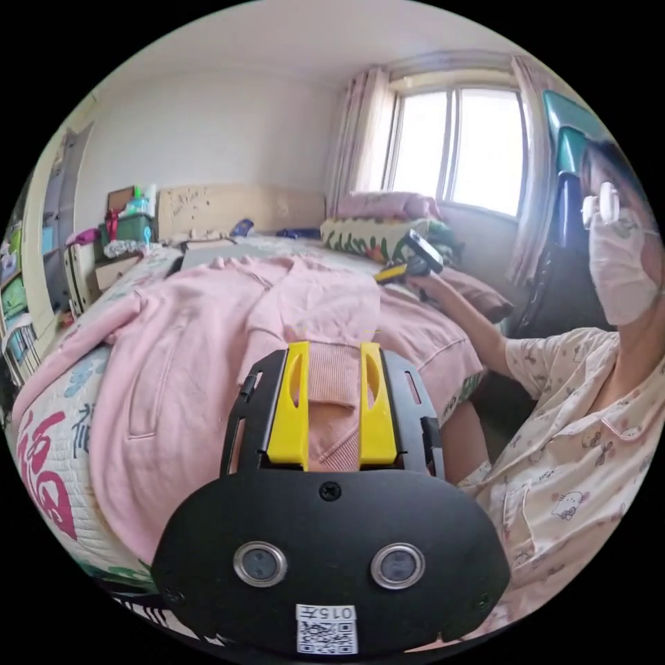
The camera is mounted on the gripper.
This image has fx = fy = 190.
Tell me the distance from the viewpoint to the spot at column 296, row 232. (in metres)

2.088

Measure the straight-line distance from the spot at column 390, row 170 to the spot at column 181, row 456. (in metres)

2.841

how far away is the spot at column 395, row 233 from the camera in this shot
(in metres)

1.050

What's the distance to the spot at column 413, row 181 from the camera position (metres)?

1.686

